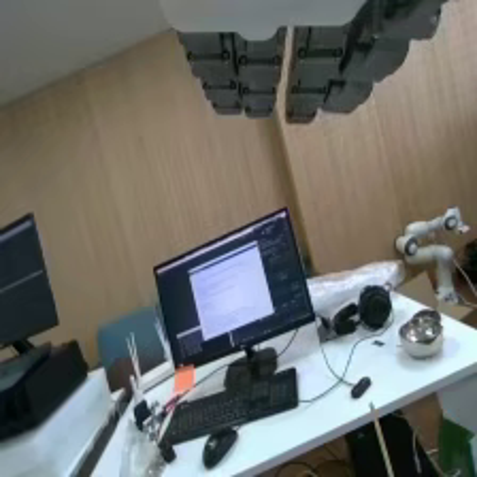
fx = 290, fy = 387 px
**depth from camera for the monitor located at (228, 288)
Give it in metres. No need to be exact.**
Approximately 1.08 metres.

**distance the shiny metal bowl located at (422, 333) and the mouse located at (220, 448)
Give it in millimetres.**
My estimate is 599 millimetres.

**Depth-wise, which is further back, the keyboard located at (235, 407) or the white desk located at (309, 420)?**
the keyboard

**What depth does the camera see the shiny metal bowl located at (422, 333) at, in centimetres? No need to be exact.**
Approximately 80 centimetres.

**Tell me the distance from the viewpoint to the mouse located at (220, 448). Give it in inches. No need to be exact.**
Depth: 30 inches.

